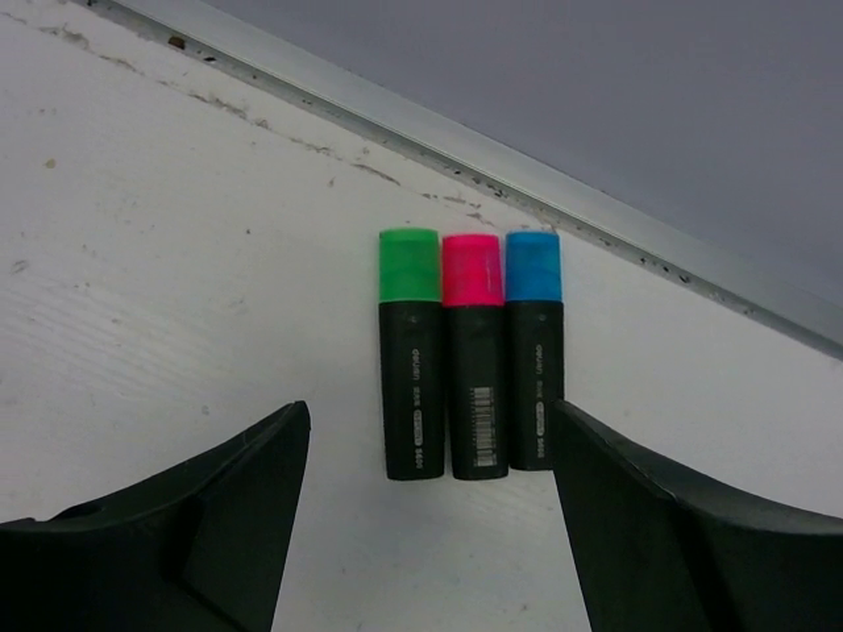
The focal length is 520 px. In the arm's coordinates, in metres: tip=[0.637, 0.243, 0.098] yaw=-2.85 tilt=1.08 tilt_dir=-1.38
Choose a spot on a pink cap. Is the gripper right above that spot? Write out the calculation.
Pink cap: at (469, 256)
Going straight down, the gripper lands at: (397, 397)
Gap right in the image ~ 0.030 m
Gap up in the image ~ 0.061 m
Image right, in the arm's axes = (cos(yaw), sin(yaw)) = (cos(-2.85), sin(-2.85)) = (-0.958, -0.287)
Image up, in the arm's axes = (-sin(yaw), cos(yaw)) = (0.287, -0.958)
Move = gap right * image right + gap up * image up = 0.030 * (-0.958, -0.287) + 0.061 * (0.287, -0.958) = (-0.011, -0.067) m
New position = tip + move = (0.637, 0.243) + (-0.011, -0.067) = (0.626, 0.176) m
Distance to move = sqrt((-0.011)**2 + (-0.067)**2) = 0.068 m
Lined up (within 0.02 m)? 0.068 >= 0.02, so no
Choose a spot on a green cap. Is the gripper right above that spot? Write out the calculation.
Green cap: at (411, 277)
Going straight down, the gripper lands at: (397, 397)
Gap right in the image ~ 0.005 m
Gap up in the image ~ 0.051 m
Image right, in the arm's axes = (cos(yaw), sin(yaw)) = (cos(-2.85), sin(-2.85)) = (-0.958, -0.287)
Image up, in the arm's axes = (-sin(yaw), cos(yaw)) = (0.287, -0.958)
Move = gap right * image right + gap up * image up = 0.005 * (-0.958, -0.287) + 0.051 * (0.287, -0.958) = (0.010, -0.050) m
New position = tip + move = (0.637, 0.243) + (0.010, -0.050) = (0.647, 0.193) m
Distance to move = sqrt(0.010**2 + (-0.050)**2) = 0.051 m
Lined up (within 0.02 m)? 0.051 >= 0.02, so no
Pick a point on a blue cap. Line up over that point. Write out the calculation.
Blue cap: at (534, 253)
Going straight down, the gripper lands at: (397, 397)
Gap right in the image ~ 0.060 m
Gap up in the image ~ 0.064 m
Image right, in the arm's axes = (cos(yaw), sin(yaw)) = (cos(-2.85), sin(-2.85)) = (-0.958, -0.287)
Image up, in the arm's axes = (-sin(yaw), cos(yaw)) = (0.287, -0.958)
Move = gap right * image right + gap up * image up = 0.060 * (-0.958, -0.287) + 0.064 * (0.287, -0.958) = (-0.039, -0.079) m
New position = tip + move = (0.637, 0.243) + (-0.039, -0.079) = (0.598, 0.164) m
Distance to move = sqrt((-0.039)**2 + (-0.079)**2) = 0.088 m
Lined up before moving (within 0.02 m)? 0.088 >= 0.02, so no
